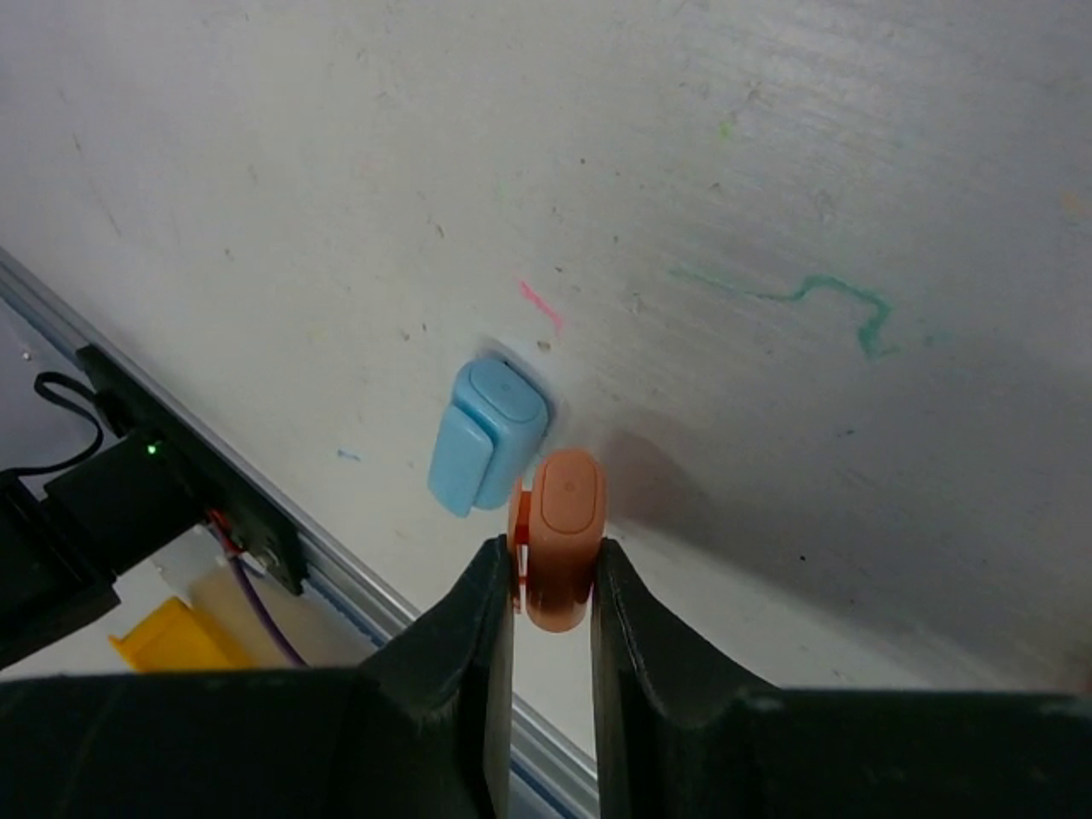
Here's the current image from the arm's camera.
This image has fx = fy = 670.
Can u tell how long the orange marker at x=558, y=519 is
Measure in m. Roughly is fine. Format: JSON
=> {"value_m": 0.04}
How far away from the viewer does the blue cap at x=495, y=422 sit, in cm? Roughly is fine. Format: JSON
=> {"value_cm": 15}
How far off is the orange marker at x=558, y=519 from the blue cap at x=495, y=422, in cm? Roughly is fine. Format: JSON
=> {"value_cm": 3}
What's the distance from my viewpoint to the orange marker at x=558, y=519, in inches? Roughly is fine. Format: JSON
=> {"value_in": 5}
